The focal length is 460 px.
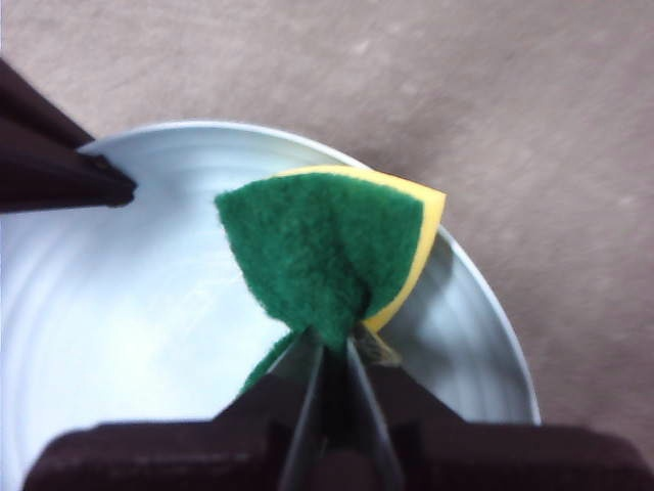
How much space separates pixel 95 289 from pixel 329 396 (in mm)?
142

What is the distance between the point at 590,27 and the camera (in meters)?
0.39

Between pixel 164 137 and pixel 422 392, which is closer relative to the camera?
pixel 422 392

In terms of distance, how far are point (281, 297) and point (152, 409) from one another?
4.65 inches

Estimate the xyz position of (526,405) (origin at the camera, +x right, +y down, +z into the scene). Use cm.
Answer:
(6.4, 5.4, 15.4)

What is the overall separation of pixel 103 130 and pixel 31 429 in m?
0.29

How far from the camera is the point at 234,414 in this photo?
0.264ft

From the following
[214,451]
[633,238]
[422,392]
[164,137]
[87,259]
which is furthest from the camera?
[633,238]

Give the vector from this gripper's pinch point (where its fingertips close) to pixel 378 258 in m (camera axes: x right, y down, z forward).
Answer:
(0.014, -0.021, 0.010)

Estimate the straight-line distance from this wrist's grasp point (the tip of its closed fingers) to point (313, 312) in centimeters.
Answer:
1.0

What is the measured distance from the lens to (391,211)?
0.463ft

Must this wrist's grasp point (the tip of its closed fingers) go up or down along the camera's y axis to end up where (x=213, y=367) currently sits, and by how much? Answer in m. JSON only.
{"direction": "down", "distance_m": 0.033}

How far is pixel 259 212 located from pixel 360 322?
4.7 centimetres

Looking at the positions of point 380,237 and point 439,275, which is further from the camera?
point 439,275

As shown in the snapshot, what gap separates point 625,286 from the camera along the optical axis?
291 millimetres

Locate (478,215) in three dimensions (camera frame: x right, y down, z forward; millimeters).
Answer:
(102, -20, 327)

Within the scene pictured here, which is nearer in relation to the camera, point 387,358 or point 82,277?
point 387,358

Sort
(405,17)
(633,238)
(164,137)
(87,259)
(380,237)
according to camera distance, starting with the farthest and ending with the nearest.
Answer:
(405,17)
(633,238)
(87,259)
(164,137)
(380,237)

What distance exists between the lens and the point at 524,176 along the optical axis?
1.099 ft

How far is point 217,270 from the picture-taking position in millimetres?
224

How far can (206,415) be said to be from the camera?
21.3cm

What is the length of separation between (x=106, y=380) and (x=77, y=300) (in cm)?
3.9

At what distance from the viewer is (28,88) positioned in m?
0.16

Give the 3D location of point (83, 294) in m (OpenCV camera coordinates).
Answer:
(-0.114, 0.023, 0.210)

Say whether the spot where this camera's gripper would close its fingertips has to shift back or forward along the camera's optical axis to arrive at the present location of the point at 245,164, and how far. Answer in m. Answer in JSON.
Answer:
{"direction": "forward", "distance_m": 0.052}

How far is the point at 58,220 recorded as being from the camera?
0.20 m

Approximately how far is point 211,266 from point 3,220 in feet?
0.28
